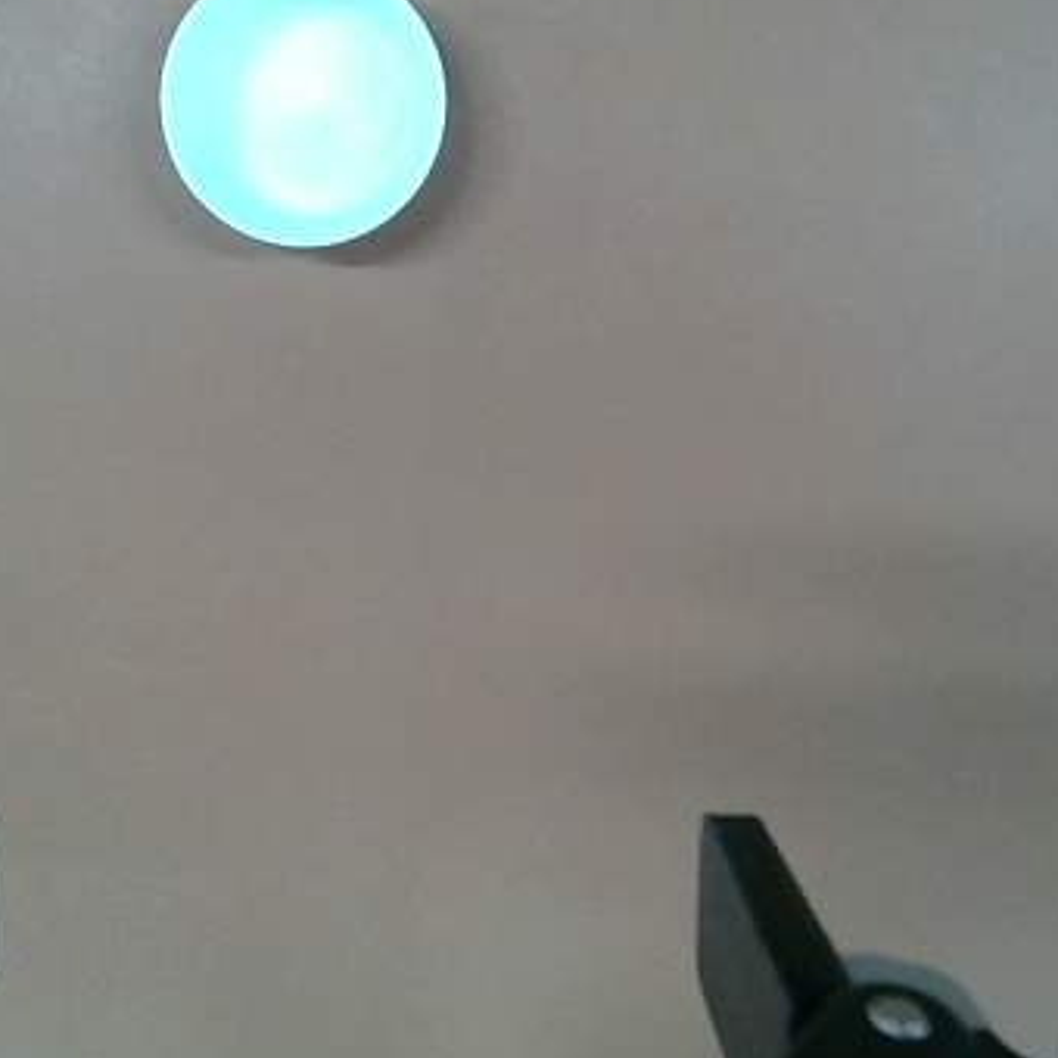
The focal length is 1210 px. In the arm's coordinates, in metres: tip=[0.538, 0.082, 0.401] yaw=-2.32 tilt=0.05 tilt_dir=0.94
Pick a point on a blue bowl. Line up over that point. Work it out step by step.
Blue bowl: at (300, 85)
Going straight down, the gripper lands at: (450, 425)
Offset right in the image: about -0.065 m
Offset up in the image: about 0.155 m
Image right, in the arm's axes = (cos(yaw), sin(yaw)) = (cos(-2.32), sin(-2.32)) = (-0.681, -0.732)
Image up, in the arm's axes = (-sin(yaw), cos(yaw)) = (0.732, -0.681)
Move = offset right * image right + offset up * image up = -0.065 * (-0.681, -0.732) + 0.155 * (0.732, -0.681) = (0.158, -0.058) m
New position = tip + move = (0.538, 0.082) + (0.158, -0.058) = (0.696, 0.024) m
Length of the move = sqrt(0.158^2 + (-0.058)^2) = 0.168 m
Lined up already (within 0.02 m)? 0.168 >= 0.02, so no
